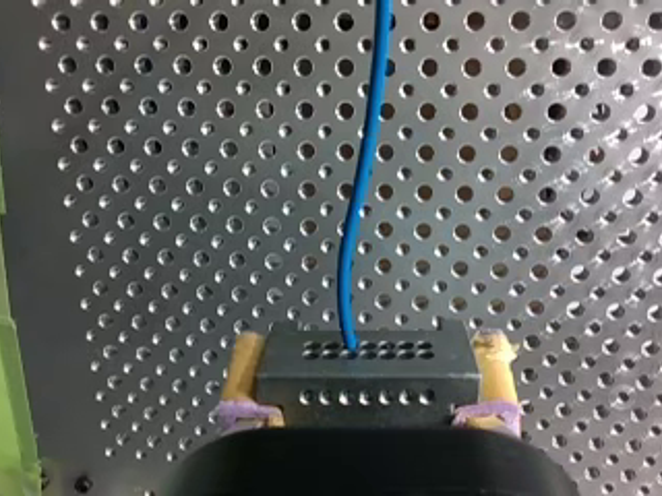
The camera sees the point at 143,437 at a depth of 387 millimetres.
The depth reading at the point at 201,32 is 307 millimetres.
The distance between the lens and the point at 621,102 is 287 millimetres.
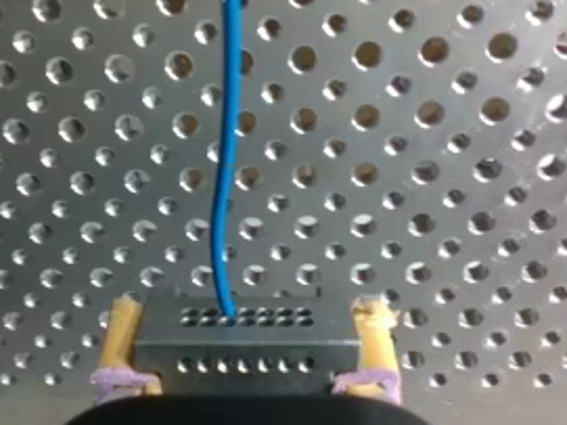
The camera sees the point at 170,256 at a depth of 238 millimetres.
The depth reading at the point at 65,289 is 243 millimetres.
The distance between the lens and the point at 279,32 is 200 millimetres.
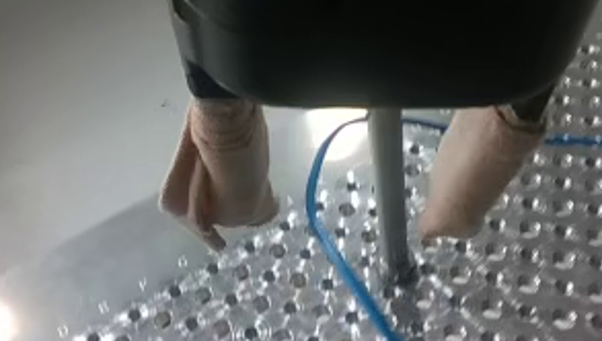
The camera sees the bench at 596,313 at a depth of 254 millimetres.
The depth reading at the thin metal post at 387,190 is 235 millimetres.
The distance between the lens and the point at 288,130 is 351 millimetres.
